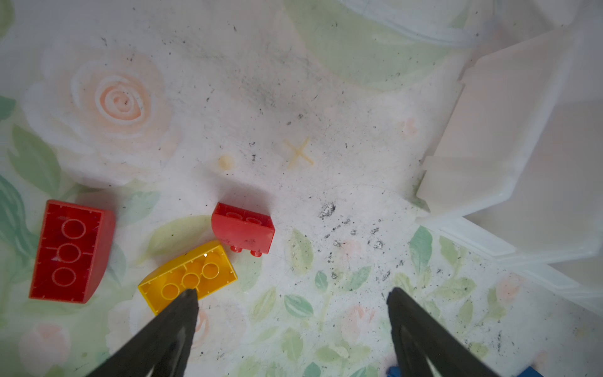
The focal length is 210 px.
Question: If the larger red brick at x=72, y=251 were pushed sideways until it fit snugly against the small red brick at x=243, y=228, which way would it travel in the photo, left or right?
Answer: right

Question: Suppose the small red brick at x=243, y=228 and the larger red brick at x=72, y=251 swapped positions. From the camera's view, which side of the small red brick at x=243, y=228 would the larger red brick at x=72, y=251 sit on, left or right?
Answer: right

